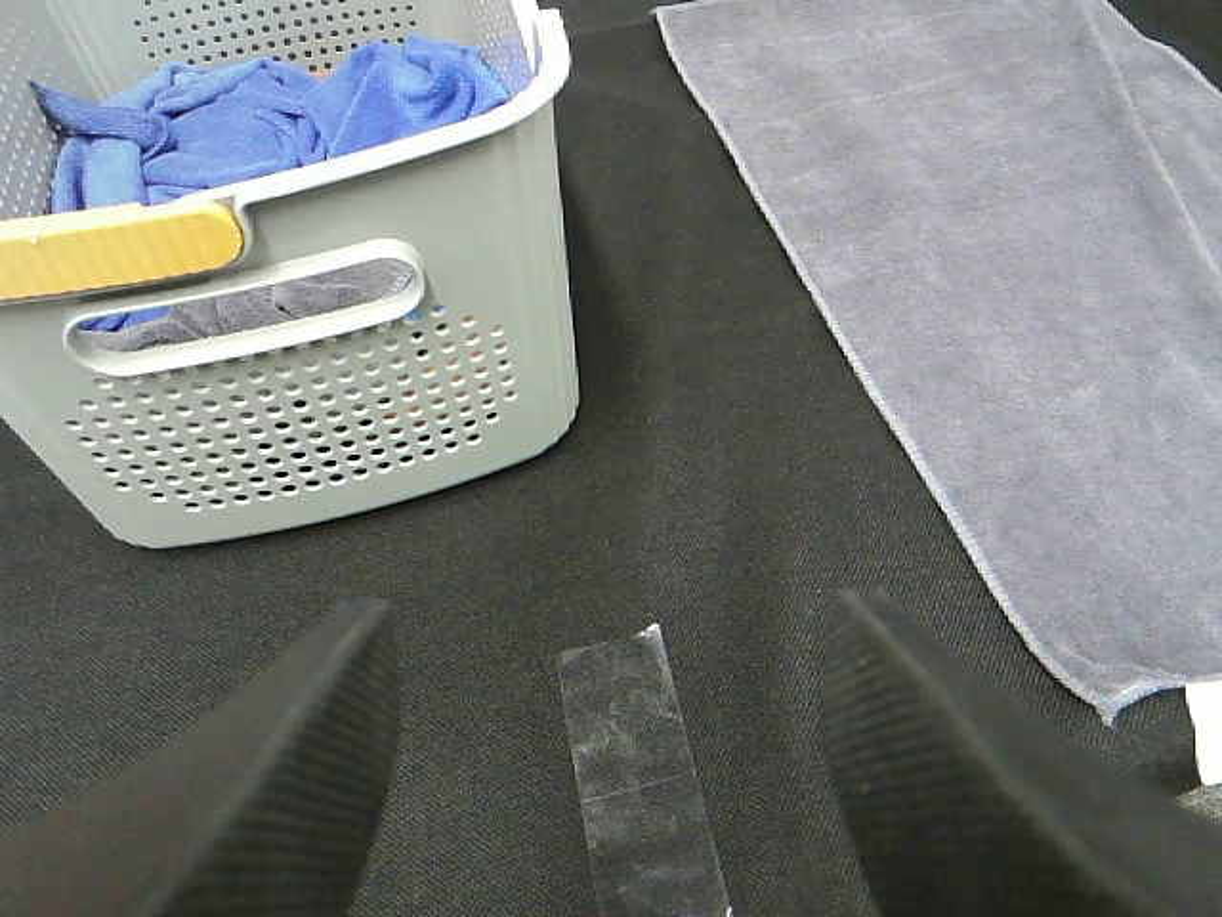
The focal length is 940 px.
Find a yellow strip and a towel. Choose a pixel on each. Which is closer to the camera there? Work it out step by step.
Yellow strip: pixel (107, 247), depth ~ 29.0 cm
Towel: pixel (986, 176), depth ~ 57.6 cm
Comparison: 29.0 < 57.6
Closer: yellow strip
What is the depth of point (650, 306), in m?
0.52
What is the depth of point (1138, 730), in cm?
35.3
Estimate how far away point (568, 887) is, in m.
0.33
